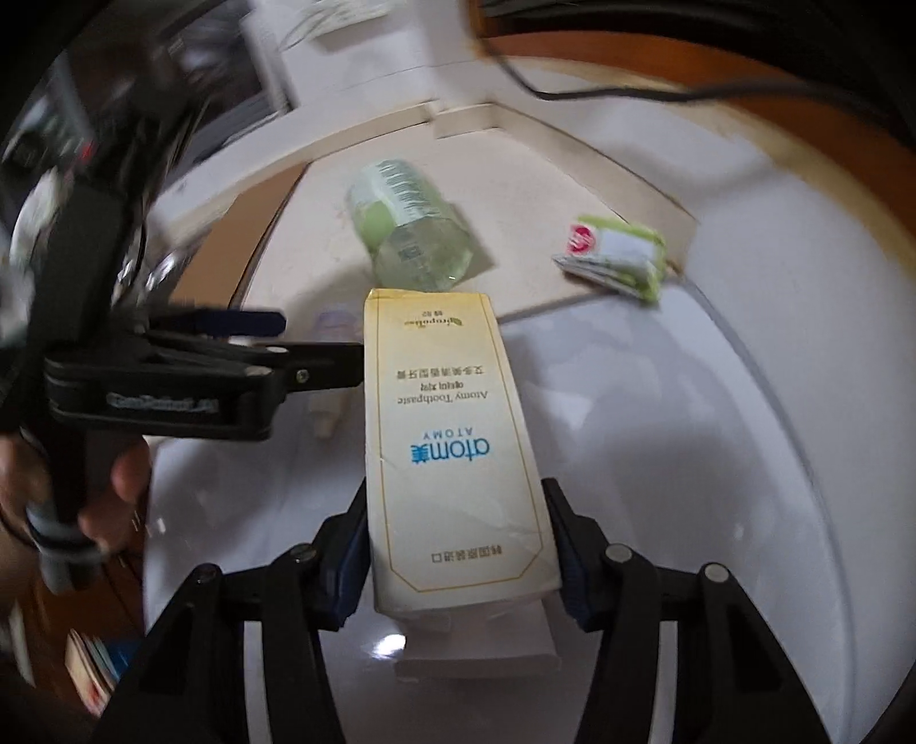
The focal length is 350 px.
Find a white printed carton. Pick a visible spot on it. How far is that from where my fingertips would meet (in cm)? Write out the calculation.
Where the fingertips would meet: pixel (462, 490), depth ≈ 12.9 cm
White printed carton: pixel (459, 523), depth ≈ 8.9 cm
Ahead = object depth - fingertip depth = 8.9 - 12.9 = -4.0 cm
Right of the fingertips ≈ -0.1 cm
Down from the fingertips ≈ -0.2 cm
Total distance = √(ahead² + right² + down²) = √((-4.0)² + (-0.1)² + (-0.2)²) = 4.0 cm
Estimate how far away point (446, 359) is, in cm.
11.9
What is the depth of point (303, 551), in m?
0.074
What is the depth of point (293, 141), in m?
0.474
